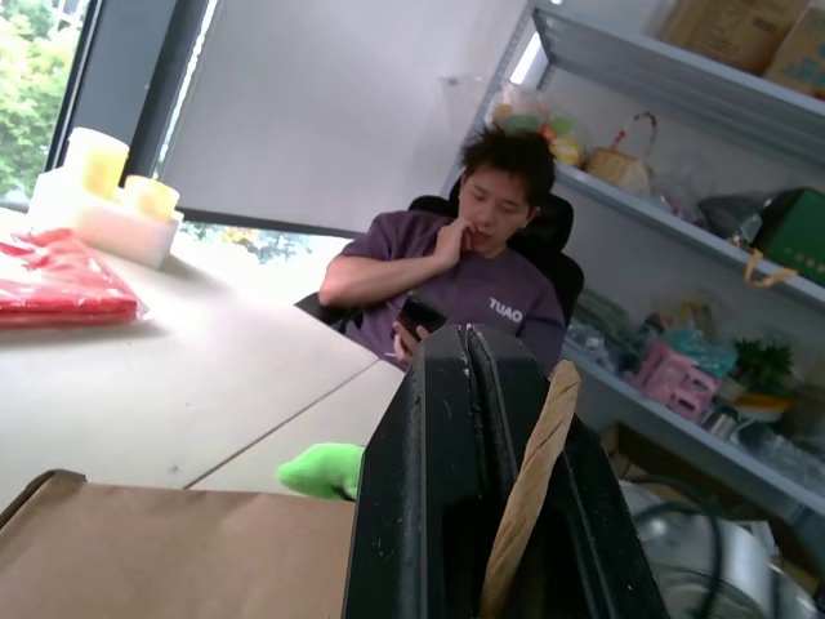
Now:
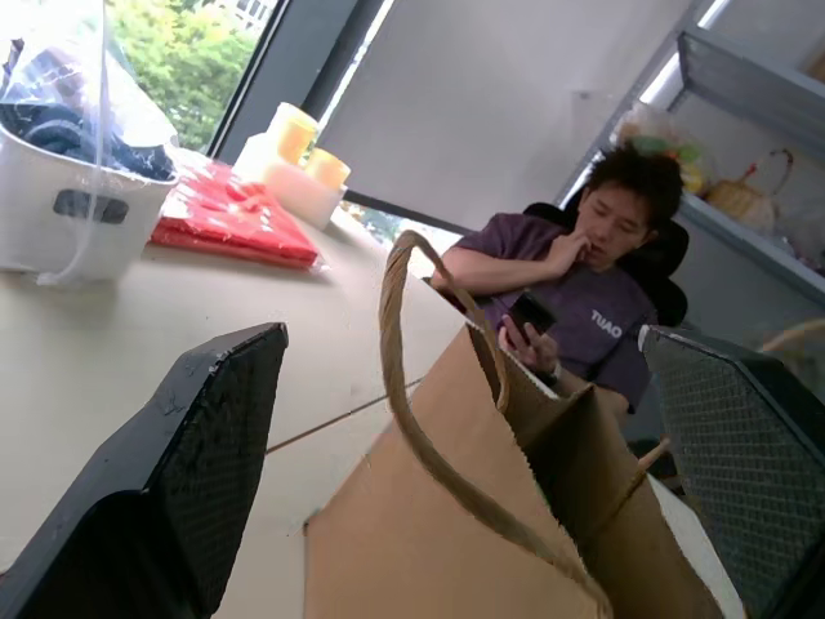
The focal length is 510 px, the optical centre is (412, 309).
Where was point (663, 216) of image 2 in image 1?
[541, 191]
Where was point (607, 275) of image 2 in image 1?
[501, 259]
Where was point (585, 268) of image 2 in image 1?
[476, 256]
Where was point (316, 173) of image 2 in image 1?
[137, 205]
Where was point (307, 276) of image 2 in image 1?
[127, 330]
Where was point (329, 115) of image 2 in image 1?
[170, 135]
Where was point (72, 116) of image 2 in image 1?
out of view
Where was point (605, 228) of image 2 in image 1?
[487, 213]
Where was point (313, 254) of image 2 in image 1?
[131, 303]
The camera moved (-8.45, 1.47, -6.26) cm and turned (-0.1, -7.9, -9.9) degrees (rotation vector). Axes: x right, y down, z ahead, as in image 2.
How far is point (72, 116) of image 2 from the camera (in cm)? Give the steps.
Match in image 1: out of view, so can't triangulate
Depth by eye ≈ 32.4 cm
